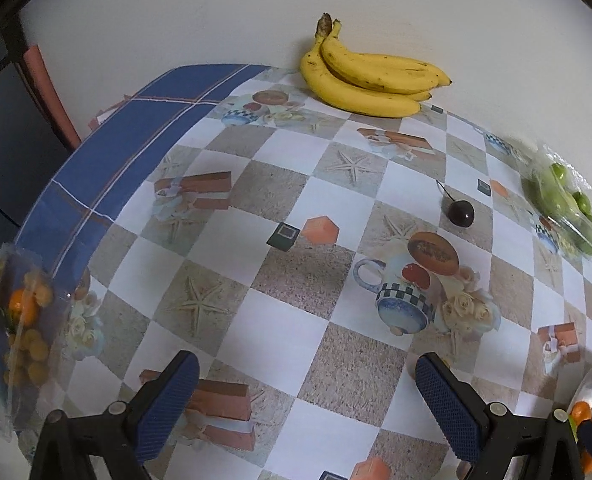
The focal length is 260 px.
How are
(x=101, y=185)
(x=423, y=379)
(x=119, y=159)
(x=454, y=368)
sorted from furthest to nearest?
1. (x=119, y=159)
2. (x=101, y=185)
3. (x=454, y=368)
4. (x=423, y=379)

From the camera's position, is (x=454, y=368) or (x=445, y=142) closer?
(x=454, y=368)

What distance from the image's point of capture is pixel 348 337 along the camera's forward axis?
180mm

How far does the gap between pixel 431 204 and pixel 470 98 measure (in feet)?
0.829

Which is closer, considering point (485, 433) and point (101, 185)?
point (485, 433)

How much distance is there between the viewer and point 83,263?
217mm

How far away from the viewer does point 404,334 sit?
7.03 inches

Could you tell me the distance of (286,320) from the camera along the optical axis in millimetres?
187

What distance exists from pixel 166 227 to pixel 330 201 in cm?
15.8

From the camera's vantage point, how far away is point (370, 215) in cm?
23.2

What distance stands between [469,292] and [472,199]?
116 millimetres

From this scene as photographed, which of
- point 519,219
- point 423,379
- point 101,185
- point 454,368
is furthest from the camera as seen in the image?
point 101,185

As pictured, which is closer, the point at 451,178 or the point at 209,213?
the point at 209,213

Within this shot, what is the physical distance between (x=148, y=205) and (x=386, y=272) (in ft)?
0.806

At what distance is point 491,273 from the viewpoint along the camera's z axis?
20.0 centimetres

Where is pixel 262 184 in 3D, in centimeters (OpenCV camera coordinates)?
(-3.2, -5.5, 25.2)

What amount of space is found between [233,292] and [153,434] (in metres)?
0.143

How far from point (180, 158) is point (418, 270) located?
11.07 inches

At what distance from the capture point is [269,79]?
1.226 feet

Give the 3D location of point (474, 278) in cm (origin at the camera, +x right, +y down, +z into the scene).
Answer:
(16.5, 3.0, 19.9)

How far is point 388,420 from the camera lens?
0.146 meters

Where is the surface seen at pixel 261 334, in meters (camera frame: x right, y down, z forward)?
(-0.026, 0.069, 0.182)

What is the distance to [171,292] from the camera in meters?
0.200
